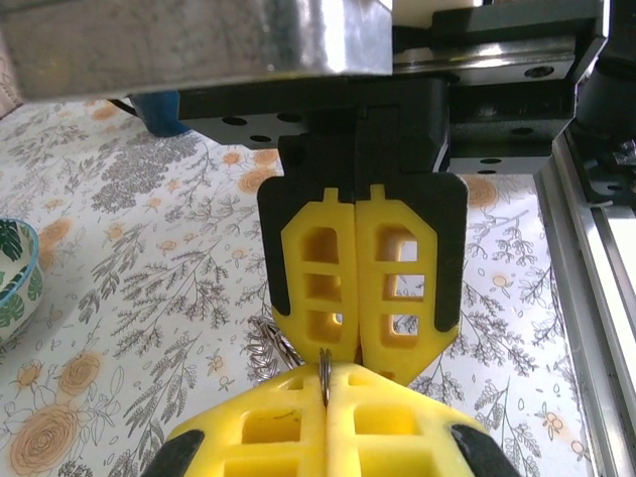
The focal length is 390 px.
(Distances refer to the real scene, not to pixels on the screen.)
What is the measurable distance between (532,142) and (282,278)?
0.08 metres

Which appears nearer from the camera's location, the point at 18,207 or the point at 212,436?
the point at 212,436

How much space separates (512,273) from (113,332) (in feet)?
0.96

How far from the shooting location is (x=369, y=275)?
9.9 cm

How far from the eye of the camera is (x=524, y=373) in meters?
0.23

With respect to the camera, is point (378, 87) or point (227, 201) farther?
point (227, 201)

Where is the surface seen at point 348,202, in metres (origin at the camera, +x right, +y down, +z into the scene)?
(0.007, -0.009, 0.096)

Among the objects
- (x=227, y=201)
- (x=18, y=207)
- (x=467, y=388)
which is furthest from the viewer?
(x=18, y=207)

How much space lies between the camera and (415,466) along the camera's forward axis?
6.0cm

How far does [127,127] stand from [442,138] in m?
0.52

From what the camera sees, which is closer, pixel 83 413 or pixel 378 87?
pixel 378 87

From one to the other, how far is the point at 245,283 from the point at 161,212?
0.13 meters

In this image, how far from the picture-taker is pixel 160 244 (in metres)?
0.35

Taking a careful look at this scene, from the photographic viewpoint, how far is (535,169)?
0.13 m

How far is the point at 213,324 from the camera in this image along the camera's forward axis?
28.3 centimetres

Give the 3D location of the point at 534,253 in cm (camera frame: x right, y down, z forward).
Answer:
(16.1, 1.1, 28.8)

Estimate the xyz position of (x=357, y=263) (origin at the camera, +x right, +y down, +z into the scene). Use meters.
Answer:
(0.010, 0.006, 0.099)

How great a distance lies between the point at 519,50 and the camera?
86mm

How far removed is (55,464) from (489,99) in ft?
0.95

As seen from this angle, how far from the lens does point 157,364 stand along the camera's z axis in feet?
0.87

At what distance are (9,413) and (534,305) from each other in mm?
353

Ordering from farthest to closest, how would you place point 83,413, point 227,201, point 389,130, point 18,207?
point 18,207
point 227,201
point 83,413
point 389,130

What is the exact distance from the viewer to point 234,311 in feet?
0.94
